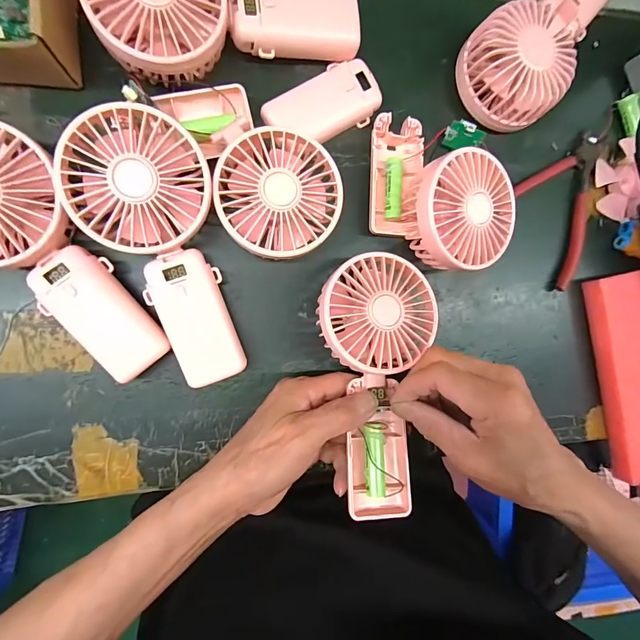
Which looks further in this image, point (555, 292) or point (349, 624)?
point (555, 292)

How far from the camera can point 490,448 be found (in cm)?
22.2

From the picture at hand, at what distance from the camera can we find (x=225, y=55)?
275 mm

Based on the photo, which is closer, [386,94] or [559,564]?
[386,94]

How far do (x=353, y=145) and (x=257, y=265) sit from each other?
0.420 feet

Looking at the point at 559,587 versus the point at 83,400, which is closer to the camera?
the point at 83,400

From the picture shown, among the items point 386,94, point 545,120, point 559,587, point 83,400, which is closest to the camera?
point 83,400

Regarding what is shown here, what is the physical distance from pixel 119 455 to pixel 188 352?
0.100 metres

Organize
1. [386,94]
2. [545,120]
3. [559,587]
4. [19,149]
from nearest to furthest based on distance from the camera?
[19,149] < [386,94] < [545,120] < [559,587]

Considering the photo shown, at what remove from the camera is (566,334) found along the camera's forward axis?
1.141 ft

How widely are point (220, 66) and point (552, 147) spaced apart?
0.295 metres

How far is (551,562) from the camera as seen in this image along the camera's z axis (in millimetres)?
499

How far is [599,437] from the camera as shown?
353 mm

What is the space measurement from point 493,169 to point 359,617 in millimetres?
331

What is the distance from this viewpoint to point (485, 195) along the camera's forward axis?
0.275 m

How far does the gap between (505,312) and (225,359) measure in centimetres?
24.8

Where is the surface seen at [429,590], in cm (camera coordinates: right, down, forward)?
(7.4, 18.5, 25.2)

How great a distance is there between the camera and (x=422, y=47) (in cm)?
31.7

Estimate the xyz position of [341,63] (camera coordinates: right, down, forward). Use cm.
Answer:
(1.7, -20.3, 29.2)

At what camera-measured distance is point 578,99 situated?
13.73 inches

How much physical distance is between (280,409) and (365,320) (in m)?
0.085

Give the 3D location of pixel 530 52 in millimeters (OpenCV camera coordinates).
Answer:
(161, -205, 282)

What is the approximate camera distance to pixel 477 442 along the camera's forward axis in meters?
0.227
